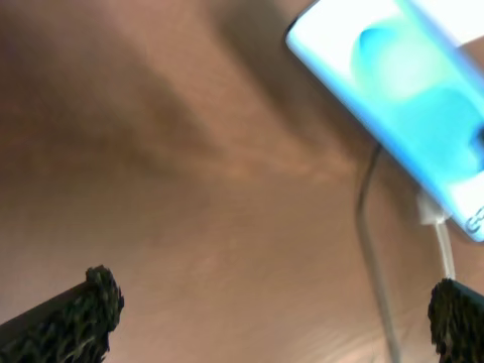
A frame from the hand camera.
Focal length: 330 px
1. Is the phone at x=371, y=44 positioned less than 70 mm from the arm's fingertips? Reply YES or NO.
NO
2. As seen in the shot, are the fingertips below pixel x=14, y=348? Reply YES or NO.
NO
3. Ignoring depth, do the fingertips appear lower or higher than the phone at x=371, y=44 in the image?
lower
